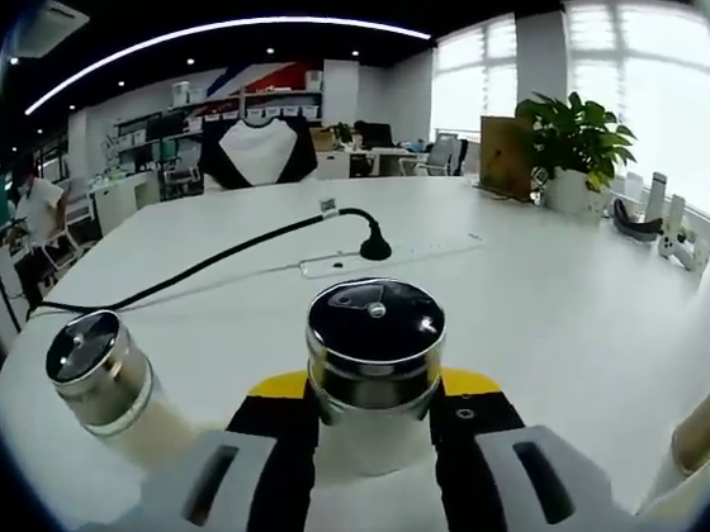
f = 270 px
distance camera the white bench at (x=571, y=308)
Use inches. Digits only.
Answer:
8.0
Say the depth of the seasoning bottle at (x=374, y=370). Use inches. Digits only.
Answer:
2.6
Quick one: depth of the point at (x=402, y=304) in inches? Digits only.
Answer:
3.2
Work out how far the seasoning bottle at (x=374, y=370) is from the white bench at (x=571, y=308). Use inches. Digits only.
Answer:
10.0
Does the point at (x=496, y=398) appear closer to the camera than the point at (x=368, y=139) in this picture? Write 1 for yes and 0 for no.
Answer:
1
